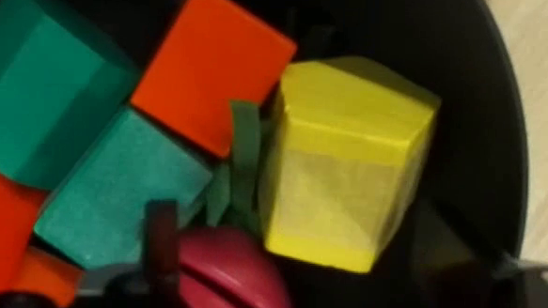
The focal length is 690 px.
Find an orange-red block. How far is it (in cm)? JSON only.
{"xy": [212, 65], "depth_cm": 15.9}
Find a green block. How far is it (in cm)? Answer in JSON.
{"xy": [123, 179], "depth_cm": 16.4}
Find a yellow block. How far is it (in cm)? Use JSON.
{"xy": [344, 163], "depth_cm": 15.0}
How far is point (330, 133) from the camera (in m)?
0.147
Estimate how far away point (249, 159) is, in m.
0.165
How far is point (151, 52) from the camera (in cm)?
18.3
